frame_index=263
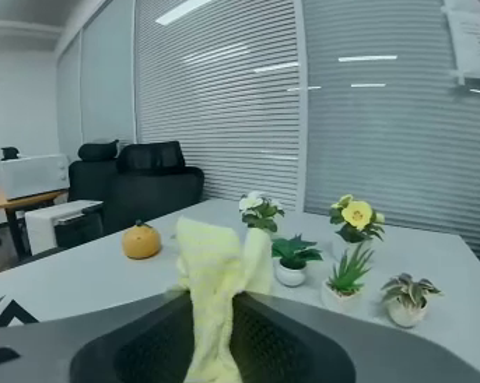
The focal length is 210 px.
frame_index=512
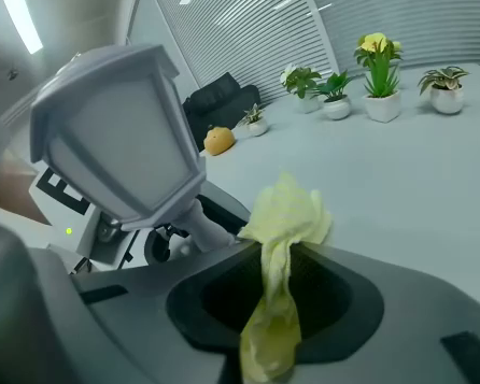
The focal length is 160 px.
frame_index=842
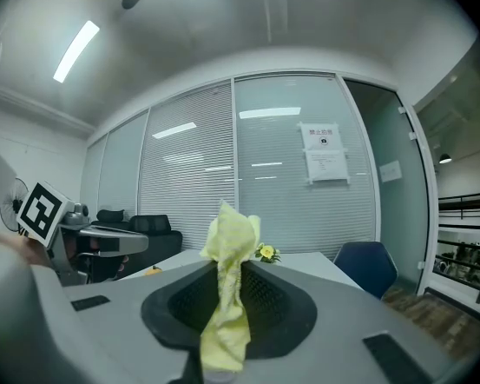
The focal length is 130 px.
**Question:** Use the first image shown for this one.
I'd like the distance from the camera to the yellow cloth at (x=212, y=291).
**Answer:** Around 9.9cm

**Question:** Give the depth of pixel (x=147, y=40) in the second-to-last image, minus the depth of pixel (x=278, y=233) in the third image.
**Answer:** 33.8cm

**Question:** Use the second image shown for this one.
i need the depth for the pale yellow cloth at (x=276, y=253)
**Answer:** Around 10.6cm

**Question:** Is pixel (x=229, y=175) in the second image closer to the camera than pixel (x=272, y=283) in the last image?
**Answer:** No

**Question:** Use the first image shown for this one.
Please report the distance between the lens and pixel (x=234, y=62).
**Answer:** Around 86.5cm

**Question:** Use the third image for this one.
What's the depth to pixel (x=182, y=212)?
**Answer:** Around 107.1cm

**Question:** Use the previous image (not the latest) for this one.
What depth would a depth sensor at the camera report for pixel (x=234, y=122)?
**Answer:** Around 93.1cm

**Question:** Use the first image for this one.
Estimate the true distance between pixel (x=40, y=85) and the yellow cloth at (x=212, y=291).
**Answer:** Around 376.0cm

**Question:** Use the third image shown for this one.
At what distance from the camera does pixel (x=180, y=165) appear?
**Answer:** Around 113.6cm

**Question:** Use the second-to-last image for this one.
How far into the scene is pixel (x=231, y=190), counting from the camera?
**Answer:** Around 29.7cm

